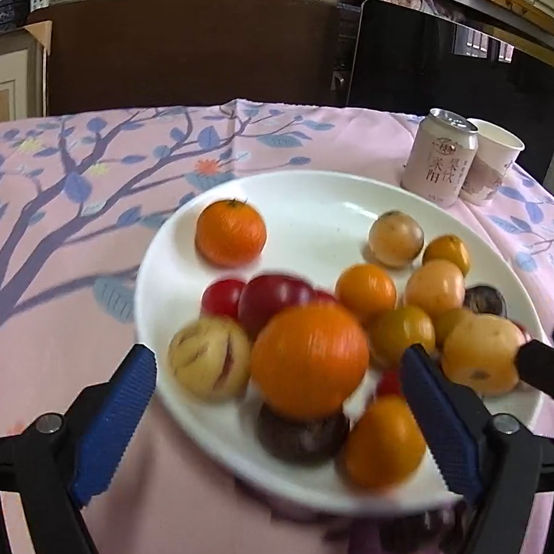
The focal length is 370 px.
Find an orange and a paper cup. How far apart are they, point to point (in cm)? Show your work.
Orange: pixel (310, 355), depth ≈ 12.6 cm
Paper cup: pixel (498, 148), depth ≈ 32.1 cm
Difference in the image plane ≈ 26.5 cm
Depth difference = 32.1 - 12.6 = 19.5 cm
Distance = sqrt(difference in the image plane^2 + depth difference^2) = sqrt(26.5^2 + 19.5^2) = 32.9 cm
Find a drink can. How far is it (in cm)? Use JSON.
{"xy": [446, 141], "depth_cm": 31.1}
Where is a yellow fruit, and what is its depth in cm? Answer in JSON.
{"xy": [436, 288], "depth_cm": 20.7}
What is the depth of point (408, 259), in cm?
25.0
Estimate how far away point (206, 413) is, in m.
0.147
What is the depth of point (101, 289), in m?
0.219
